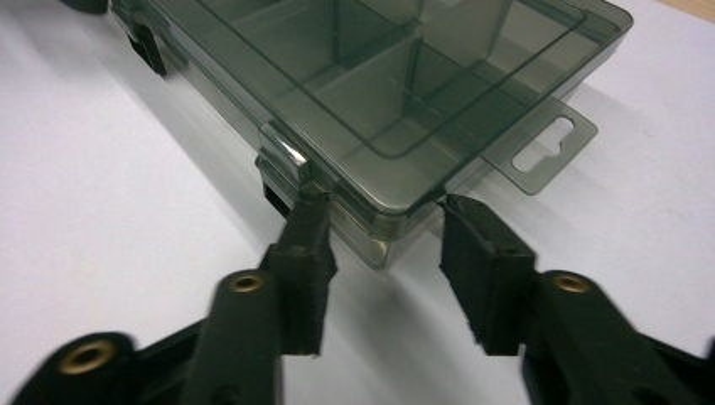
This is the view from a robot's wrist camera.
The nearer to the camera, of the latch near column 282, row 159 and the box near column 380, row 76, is the latch.
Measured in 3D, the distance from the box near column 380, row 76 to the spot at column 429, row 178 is 5cm.
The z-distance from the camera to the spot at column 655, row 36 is 21cm.
